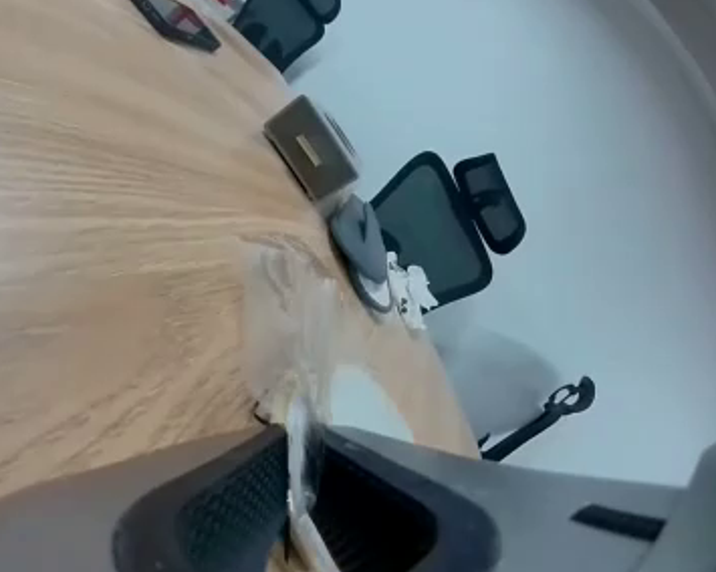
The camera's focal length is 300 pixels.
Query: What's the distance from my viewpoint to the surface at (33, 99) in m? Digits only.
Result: 0.071
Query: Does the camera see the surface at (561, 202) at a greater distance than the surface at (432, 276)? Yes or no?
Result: yes
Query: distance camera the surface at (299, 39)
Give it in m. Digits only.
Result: 1.257
